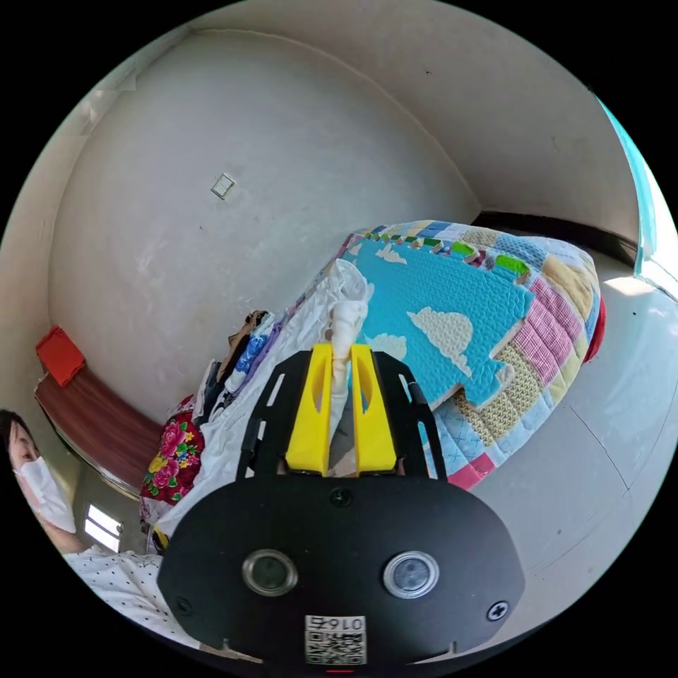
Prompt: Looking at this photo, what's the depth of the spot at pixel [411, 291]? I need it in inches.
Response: It's roughly 15.5 inches from the lens.

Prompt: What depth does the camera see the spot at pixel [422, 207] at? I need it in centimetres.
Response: 140.6 centimetres from the camera.

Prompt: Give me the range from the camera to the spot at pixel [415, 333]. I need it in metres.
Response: Roughly 0.323 metres from the viewpoint.

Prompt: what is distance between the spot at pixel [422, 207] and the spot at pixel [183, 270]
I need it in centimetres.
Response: Best guess: 198.5 centimetres.

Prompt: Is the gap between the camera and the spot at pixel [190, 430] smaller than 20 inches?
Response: No.

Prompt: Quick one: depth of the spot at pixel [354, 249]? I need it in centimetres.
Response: Roughly 91.9 centimetres from the viewpoint.

